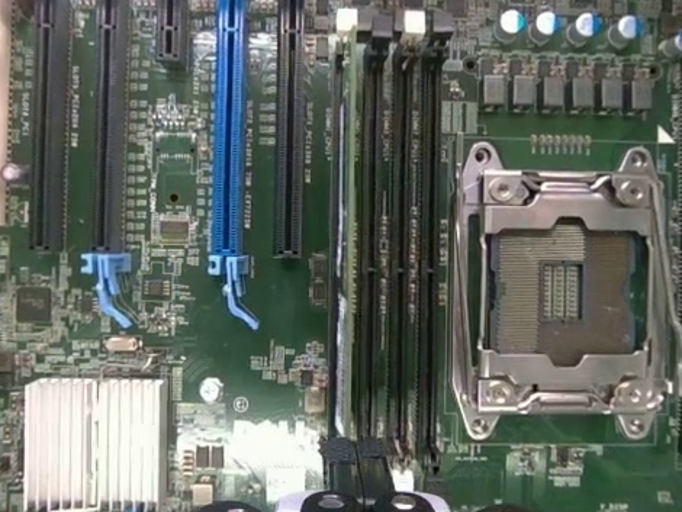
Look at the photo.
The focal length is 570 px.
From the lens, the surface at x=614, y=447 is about 8.0 inches away.
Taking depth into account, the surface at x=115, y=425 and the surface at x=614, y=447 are 6.8 inches apart.
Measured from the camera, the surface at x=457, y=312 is 7.8 inches away.
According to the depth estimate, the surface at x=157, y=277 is 7.7 inches from the camera.
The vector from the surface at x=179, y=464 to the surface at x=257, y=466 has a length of 1.1 inches.
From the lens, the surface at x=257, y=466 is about 7.8 inches away.
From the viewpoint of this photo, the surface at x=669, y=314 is 7.9 inches away.
